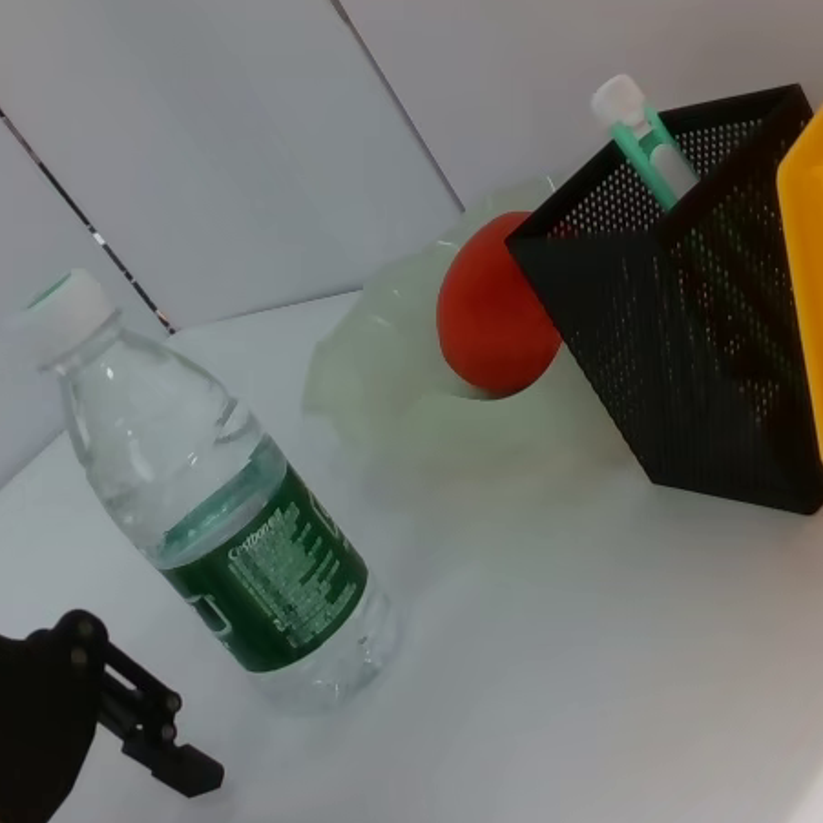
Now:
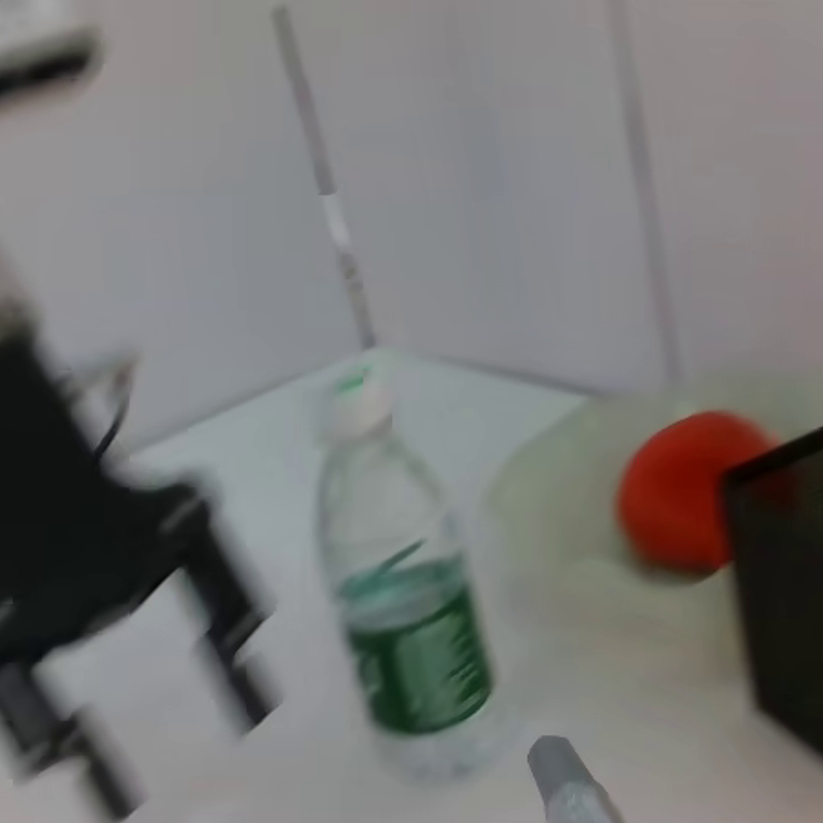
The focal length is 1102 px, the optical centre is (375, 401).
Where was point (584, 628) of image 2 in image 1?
[453, 485]
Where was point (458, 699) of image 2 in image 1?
[329, 599]
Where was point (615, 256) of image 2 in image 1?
[362, 112]
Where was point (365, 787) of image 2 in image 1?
[269, 745]
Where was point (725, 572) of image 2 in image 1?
[561, 349]
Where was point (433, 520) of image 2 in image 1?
[217, 409]
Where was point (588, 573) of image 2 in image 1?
[425, 415]
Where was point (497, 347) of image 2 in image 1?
[292, 266]
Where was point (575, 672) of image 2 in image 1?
[456, 531]
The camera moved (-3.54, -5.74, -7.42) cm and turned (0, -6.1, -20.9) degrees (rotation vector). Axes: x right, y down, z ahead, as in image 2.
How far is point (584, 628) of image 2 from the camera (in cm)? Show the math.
In image 1: (453, 485)
Lens distortion: small
With the camera's turn undone = (453, 485) rotated by (0, 6.1, 20.9) degrees = (534, 530)
Disparity in y = 530 − 628 = -98 px
Pixels from centre = 530 − 401 = 129 px
Depth = (focal length × move down − pixels from centre × move ahead) / disparity = (1102 × (-5.74) − 129 × (-7.42)) / (-98) = (-6325.48 − (-957.18)) / (-98) = -5368.3 / (-98) = 54.8 cm
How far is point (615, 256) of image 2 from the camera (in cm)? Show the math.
In image 1: (362, 112)
Lens distortion: small
With the camera's turn undone = (362, 112) rotated by (0, 6.1, 20.9) degrees = (582, 145)
Disparity in y = 145 − 256 = -111 px
Pixels from centre = 145 − 401 = -256 px
Depth = (focal length × move down − pixels from centre × move ahead) / disparity = (1102 × (-5.74) − (-256) × (-7.42)) / (-111) = (-6325.48 − 1899.52) / (-111) = -8225 / (-111) = 74.1 cm
